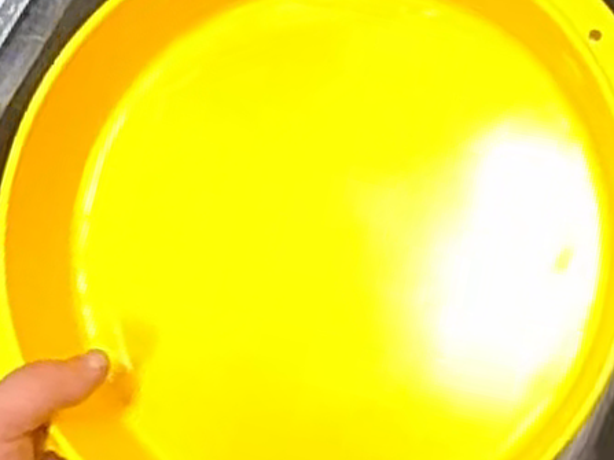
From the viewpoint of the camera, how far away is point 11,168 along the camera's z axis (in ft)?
1.64

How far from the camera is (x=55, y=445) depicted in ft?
1.55

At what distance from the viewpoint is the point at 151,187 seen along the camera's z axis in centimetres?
55.0

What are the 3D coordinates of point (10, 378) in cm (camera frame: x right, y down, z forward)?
(-13.5, 6.7, 46.6)

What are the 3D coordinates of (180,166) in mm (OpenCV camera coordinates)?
(-69, -36, 552)

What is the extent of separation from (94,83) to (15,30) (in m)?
0.23

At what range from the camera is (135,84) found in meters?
0.55

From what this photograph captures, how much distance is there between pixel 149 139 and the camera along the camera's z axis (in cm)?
55.1

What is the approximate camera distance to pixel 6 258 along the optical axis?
19.55 inches

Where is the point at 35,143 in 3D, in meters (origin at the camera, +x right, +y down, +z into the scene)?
(-0.136, -0.044, 0.506)

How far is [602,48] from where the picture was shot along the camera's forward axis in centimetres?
44.3

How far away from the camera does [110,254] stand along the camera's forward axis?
1.783 ft

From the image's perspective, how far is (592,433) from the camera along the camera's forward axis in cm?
82.7
